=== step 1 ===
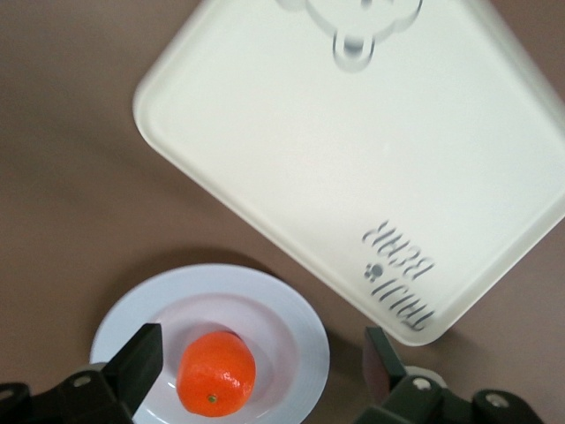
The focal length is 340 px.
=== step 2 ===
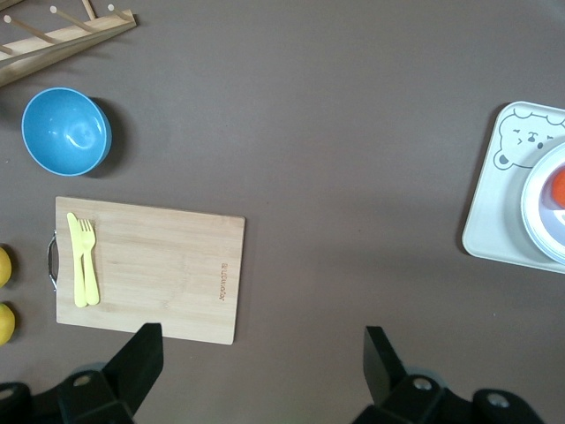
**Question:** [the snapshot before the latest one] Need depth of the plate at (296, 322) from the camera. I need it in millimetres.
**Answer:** 321

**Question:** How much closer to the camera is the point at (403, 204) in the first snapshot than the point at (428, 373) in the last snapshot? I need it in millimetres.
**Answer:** 317

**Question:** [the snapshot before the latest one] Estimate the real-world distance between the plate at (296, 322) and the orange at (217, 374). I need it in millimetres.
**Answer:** 82

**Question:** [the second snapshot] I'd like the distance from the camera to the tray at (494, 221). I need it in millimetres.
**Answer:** 589

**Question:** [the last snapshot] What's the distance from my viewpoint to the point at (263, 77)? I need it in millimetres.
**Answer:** 560

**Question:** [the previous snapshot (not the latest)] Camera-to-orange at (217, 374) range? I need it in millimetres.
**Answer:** 290

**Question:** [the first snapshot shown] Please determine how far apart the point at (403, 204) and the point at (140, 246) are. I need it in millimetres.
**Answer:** 246

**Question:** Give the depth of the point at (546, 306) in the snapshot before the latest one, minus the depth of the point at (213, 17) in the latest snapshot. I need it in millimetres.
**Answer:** -167

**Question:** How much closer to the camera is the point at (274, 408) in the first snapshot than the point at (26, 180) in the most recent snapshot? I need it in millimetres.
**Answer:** 247

